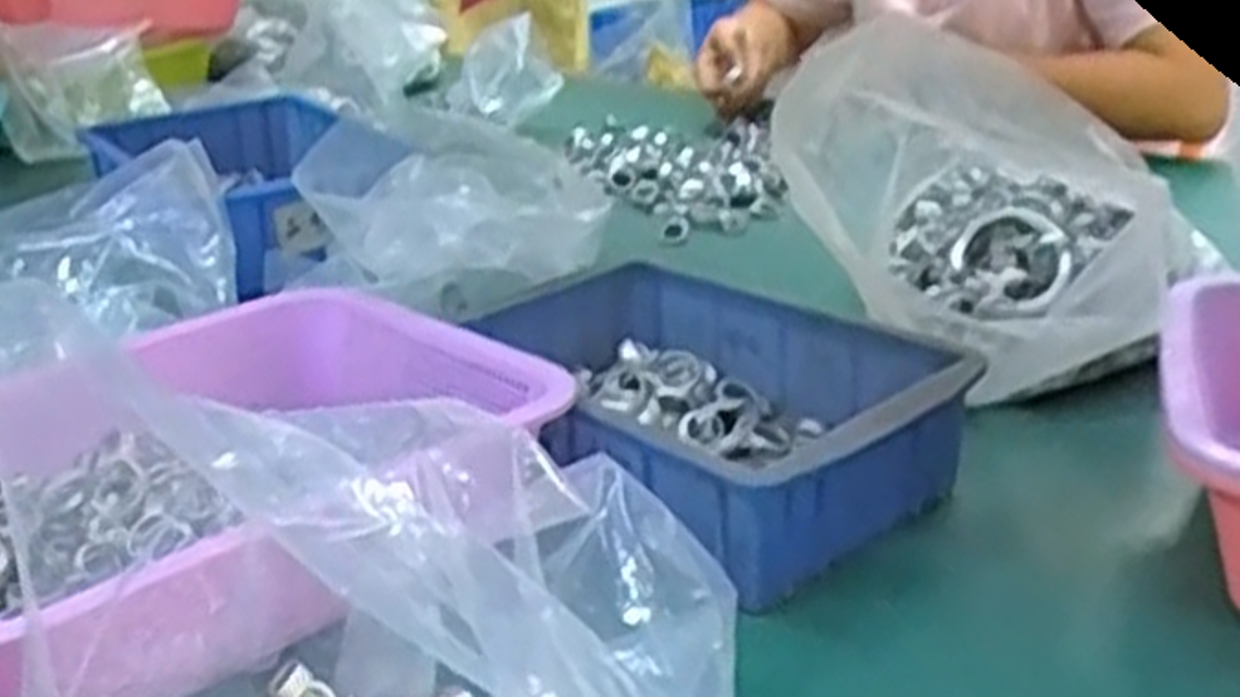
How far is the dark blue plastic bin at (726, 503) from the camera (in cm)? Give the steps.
Endpoints: (471, 321), (960, 455)
Actual size: about 26.4 cm
Apparent size = sqrt((960 - 471)^2 + (455 - 321)^2) = 507 px
Focal length: about 1350 px
Depth = focal length * actual size / apparent size = 1350 * 26.4 / 507 = 70.3 cm
